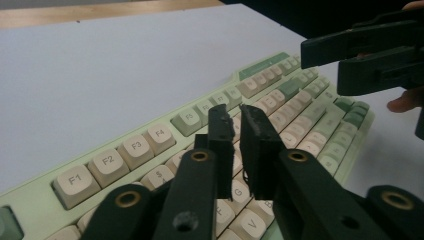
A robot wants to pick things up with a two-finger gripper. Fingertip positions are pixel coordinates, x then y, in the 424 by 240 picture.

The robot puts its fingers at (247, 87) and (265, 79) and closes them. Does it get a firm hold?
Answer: No

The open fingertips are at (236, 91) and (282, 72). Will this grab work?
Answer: No

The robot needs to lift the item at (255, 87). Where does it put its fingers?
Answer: [[239, 68], [280, 97]]

